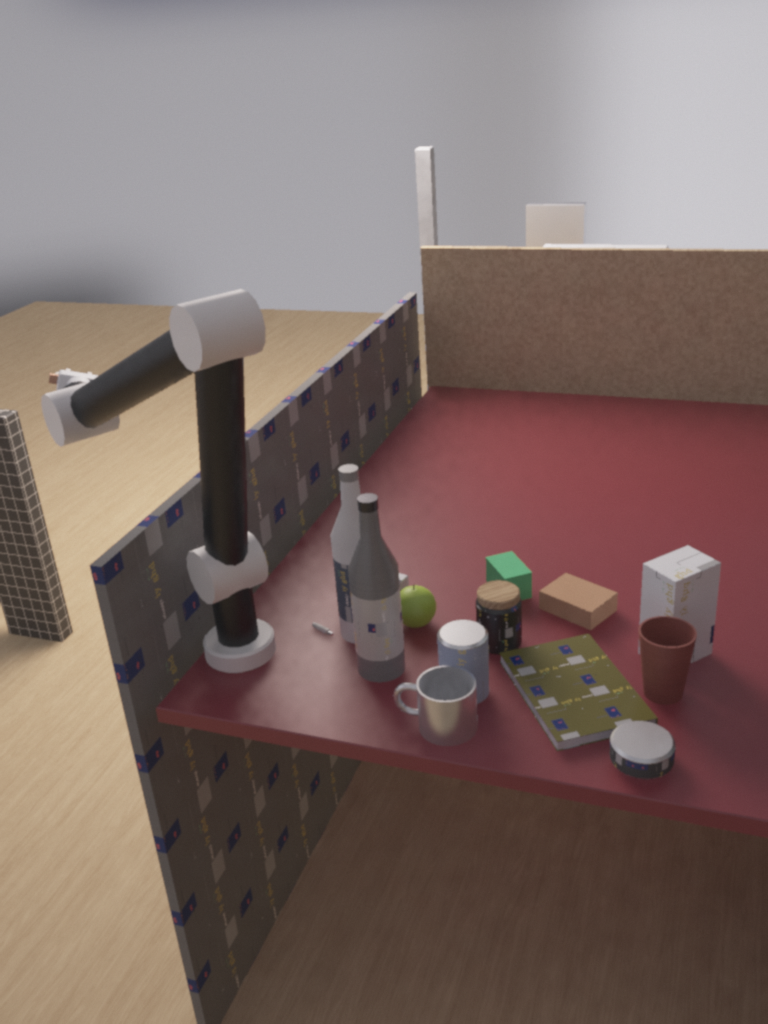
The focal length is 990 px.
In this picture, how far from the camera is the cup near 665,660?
Close to 1.40 m.
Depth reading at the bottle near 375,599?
Its depth is about 1.47 m.
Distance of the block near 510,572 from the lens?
1.71 m, roughly.
